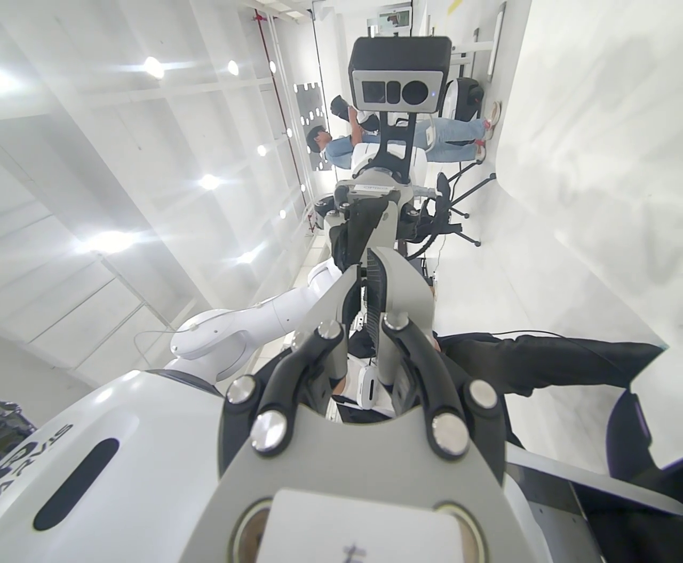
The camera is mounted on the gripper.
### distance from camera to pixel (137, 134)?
Approx. 3.07 meters

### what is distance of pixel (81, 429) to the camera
Approx. 0.27 meters

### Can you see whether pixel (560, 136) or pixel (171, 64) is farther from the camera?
Pixel (171, 64)

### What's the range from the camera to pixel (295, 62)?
Approx. 5.28 meters

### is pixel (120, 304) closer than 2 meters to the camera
No

